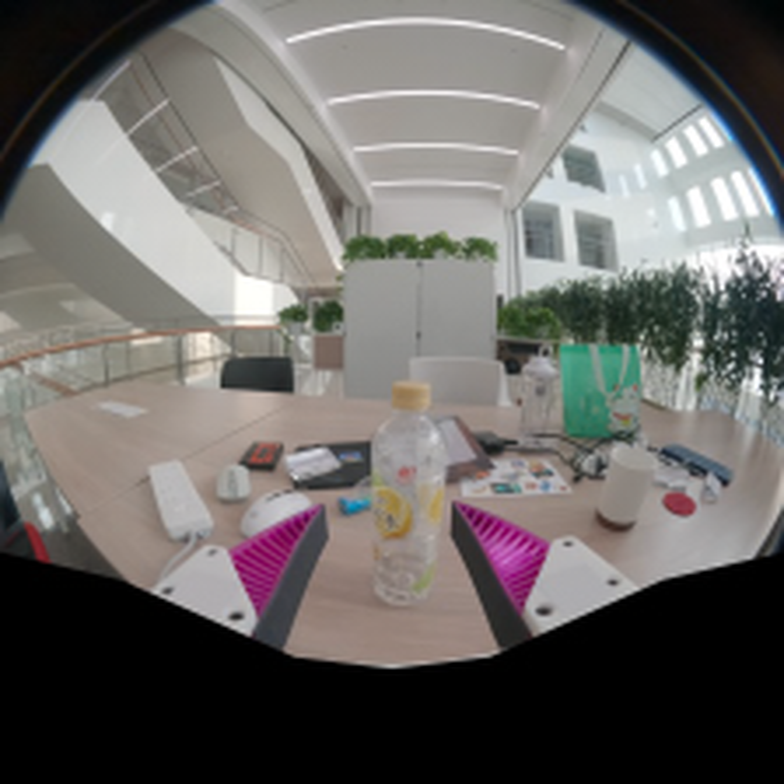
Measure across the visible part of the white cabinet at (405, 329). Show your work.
Physical span ≈ 154.0 cm
Edge pixels: (348, 329), (495, 329)
Span in the image = 495 - 348 = 147 px
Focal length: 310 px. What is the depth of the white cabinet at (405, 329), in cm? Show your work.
Distance = focal length · physical span / span in the image = 310 · 154.0 / 147 = 324.8 cm
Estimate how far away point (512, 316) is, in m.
3.005
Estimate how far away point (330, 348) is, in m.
3.380
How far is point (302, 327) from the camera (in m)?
3.467
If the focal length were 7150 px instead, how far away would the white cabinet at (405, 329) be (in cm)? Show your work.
Distance = focal length · physical span / span in the image = 7150 · 154.0 / 147 = 7490.5 cm
